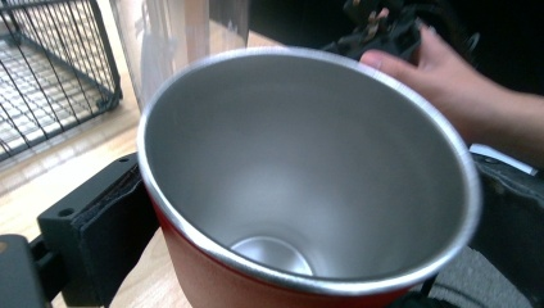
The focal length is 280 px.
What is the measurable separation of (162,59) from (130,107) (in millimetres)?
153

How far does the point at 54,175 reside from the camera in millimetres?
209

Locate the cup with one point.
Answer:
[307,173]

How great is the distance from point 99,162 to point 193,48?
0.138 meters

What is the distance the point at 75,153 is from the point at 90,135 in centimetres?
2.3

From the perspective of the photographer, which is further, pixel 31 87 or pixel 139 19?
pixel 31 87

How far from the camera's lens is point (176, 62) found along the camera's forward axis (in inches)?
5.89

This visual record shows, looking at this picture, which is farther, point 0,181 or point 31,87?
point 31,87

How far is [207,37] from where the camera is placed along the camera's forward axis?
146mm

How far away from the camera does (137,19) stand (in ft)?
0.449

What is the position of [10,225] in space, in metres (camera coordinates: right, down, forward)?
(-0.167, 0.045, 0.177)

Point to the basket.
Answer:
(51,71)

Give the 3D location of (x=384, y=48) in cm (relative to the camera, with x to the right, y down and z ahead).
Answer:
(9.9, -9.4, 24.6)

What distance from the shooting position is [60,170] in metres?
0.212

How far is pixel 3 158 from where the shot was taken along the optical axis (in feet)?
0.689

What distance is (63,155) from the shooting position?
223 mm

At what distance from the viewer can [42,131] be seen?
23.2cm

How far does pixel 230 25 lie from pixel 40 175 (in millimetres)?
183

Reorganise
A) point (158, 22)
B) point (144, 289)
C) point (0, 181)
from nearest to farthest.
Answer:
point (158, 22), point (144, 289), point (0, 181)
